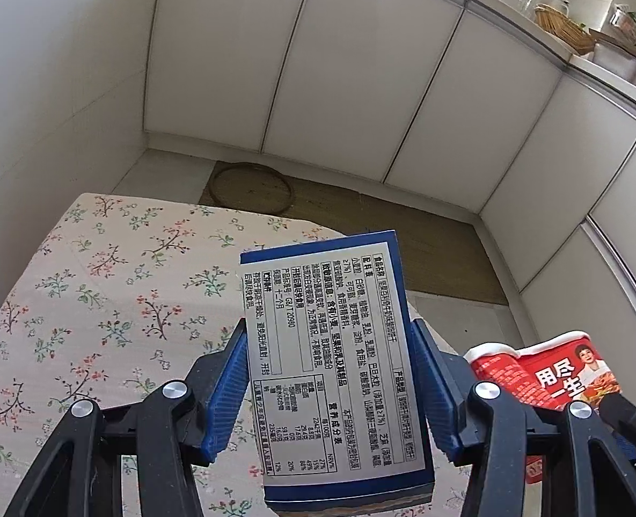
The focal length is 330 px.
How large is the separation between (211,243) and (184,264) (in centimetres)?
5.2

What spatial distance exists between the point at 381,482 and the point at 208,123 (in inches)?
39.23

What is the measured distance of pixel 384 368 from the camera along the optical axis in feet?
0.323

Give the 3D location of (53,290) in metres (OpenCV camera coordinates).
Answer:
(-0.314, 0.041, 0.298)

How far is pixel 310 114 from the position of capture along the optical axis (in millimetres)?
876

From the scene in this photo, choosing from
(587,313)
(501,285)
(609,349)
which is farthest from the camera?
(501,285)

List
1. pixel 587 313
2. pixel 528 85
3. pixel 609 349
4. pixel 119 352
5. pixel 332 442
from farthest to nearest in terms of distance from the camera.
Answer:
pixel 528 85 > pixel 587 313 > pixel 609 349 > pixel 119 352 > pixel 332 442

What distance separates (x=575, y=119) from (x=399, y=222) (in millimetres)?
674

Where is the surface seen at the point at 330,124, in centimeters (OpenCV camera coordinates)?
(3.3, -38.5, 90.0)

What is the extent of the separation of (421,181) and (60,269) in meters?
1.013

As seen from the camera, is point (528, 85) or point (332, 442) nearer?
point (332, 442)

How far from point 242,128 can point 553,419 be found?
38.81 inches

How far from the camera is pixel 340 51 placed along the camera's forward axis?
74.1 cm

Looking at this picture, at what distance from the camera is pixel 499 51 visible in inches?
27.49

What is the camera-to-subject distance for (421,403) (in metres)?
0.094

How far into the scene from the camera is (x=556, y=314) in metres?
0.698

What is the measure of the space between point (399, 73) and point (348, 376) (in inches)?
35.10

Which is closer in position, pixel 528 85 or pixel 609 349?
pixel 609 349

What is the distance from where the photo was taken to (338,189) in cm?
108.7

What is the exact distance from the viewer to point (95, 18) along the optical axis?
414mm

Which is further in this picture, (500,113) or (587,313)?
(500,113)

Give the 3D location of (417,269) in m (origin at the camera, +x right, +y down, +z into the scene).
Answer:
(0.291, 0.034, 0.937)

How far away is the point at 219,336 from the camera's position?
34.0 cm
